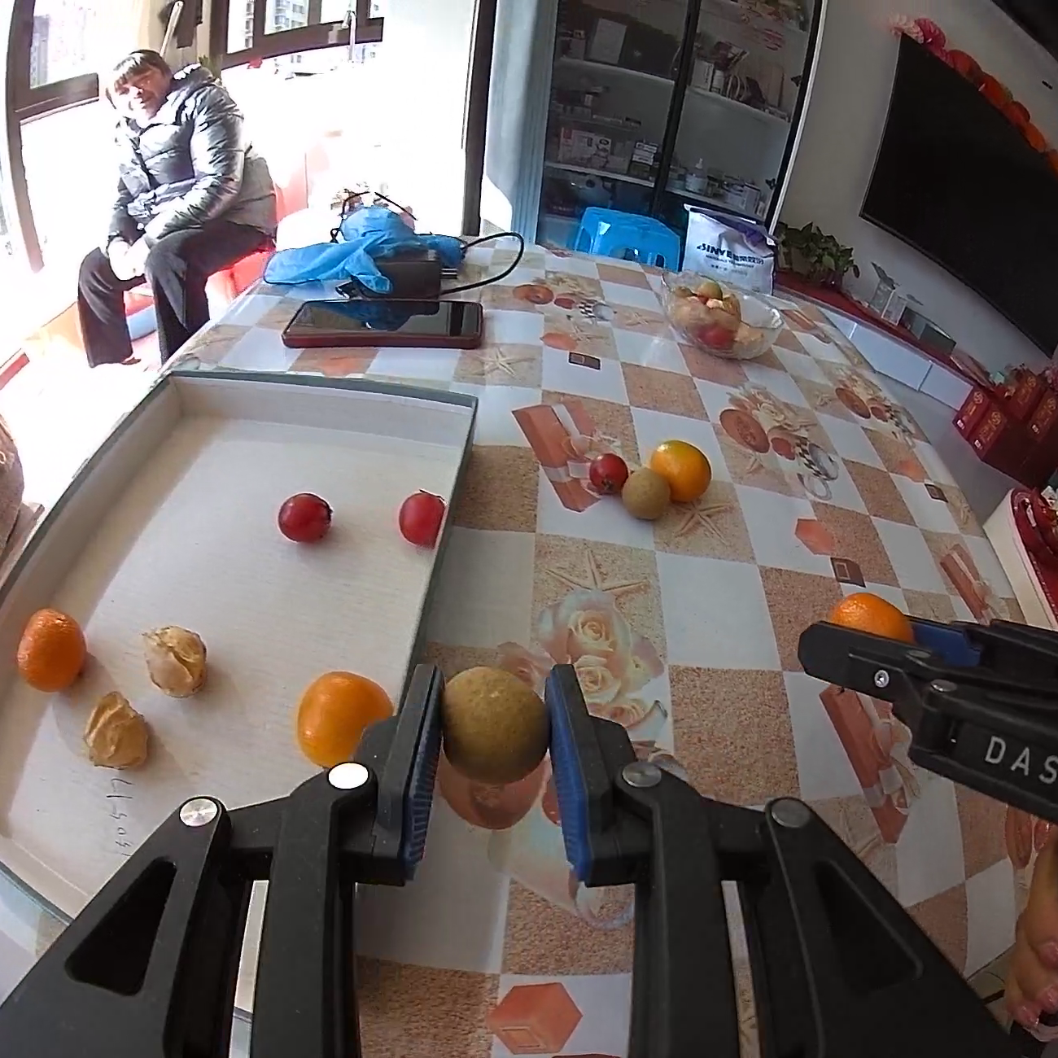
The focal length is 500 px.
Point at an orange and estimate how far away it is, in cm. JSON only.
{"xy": [334, 710], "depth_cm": 15.1}
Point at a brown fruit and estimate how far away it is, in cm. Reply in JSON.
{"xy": [647, 494], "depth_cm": 24.9}
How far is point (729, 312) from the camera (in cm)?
37.3
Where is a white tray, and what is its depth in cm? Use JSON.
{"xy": [163, 531], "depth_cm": 22.4}
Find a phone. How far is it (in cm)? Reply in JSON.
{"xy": [452, 325], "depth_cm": 36.9}
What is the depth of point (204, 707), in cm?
17.2
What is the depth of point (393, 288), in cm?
39.8
